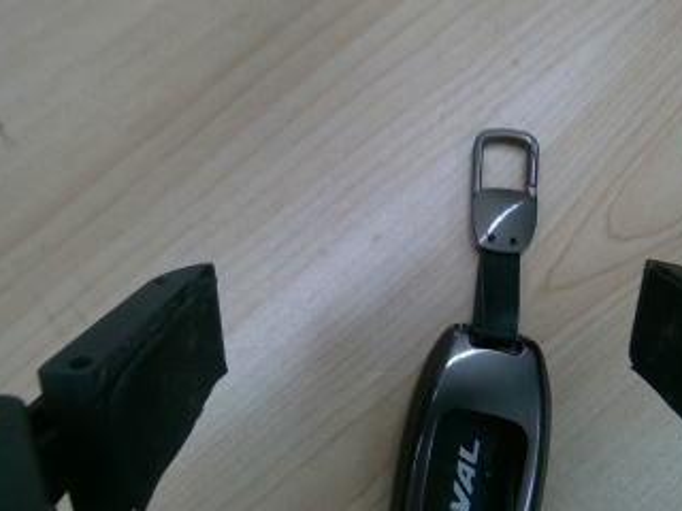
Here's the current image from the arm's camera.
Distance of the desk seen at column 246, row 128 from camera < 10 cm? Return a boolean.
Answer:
false
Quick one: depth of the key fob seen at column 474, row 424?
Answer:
13.0 cm
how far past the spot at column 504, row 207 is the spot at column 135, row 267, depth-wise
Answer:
2.2 cm
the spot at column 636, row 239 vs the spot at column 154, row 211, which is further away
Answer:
the spot at column 154, row 211
